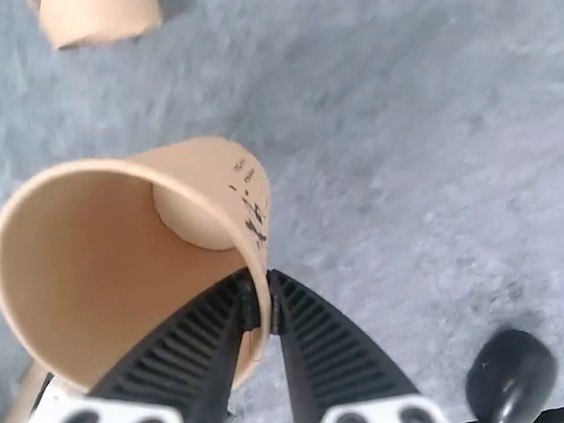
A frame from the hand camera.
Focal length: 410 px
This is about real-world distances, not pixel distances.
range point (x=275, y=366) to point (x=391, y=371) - 20 cm
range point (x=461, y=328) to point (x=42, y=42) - 32 cm
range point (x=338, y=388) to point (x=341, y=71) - 20 cm
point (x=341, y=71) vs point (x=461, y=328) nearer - point (x=341, y=71)
